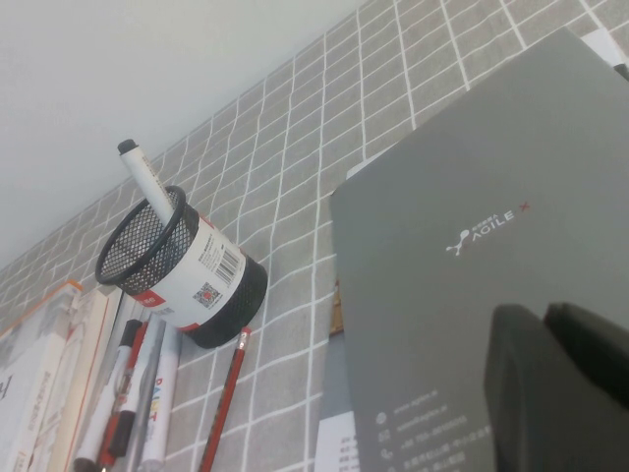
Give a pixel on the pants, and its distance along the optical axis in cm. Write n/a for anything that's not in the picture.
n/a
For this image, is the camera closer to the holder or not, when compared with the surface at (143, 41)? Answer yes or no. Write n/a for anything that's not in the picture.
Yes
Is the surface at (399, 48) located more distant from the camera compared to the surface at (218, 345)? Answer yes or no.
Yes
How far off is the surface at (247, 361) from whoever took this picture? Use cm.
Approximately 41.6 cm
